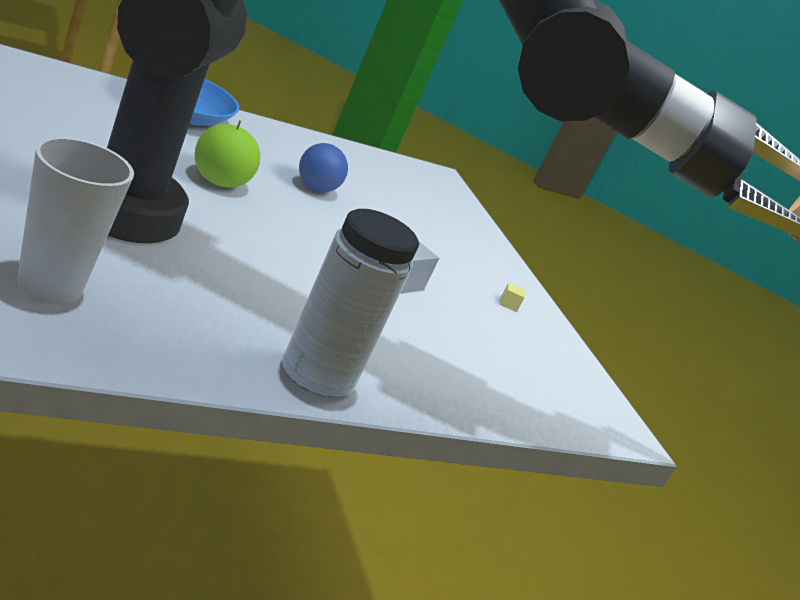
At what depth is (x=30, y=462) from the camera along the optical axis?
1.55 metres

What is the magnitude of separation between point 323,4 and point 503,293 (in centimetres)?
325.0

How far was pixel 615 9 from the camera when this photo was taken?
3.74 metres

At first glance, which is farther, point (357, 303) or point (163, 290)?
point (163, 290)

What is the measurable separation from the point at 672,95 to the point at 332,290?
0.970ft

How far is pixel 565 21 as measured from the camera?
0.71m

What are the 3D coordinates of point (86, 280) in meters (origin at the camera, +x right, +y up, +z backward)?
(-0.243, 0.015, -0.768)

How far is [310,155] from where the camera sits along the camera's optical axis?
111.8cm

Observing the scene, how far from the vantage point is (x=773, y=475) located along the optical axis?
255.9cm

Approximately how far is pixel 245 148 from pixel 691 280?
2888mm

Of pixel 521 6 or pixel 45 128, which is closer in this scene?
pixel 521 6

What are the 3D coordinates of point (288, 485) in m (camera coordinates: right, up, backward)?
(-0.198, -0.329, -1.753)

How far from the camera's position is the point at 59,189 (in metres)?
0.70

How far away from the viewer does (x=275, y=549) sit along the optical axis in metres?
1.61

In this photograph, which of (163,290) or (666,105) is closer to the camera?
(666,105)

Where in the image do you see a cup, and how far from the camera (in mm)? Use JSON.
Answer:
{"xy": [69, 216], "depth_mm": 714}

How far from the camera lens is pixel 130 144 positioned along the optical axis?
0.86 m

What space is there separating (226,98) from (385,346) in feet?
1.53

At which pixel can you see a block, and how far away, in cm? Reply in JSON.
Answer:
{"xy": [512, 297], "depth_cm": 108.2}
